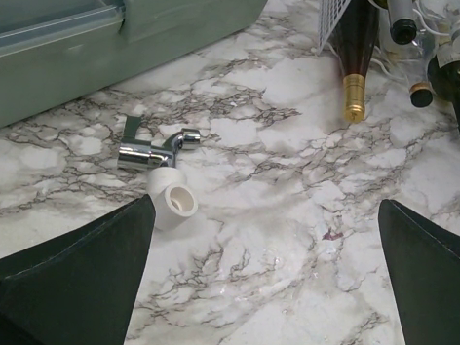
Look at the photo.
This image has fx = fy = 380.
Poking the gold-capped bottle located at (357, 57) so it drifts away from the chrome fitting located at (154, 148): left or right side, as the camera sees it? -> left
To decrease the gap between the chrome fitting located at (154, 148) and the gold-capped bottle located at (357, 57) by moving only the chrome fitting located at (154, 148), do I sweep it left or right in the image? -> right
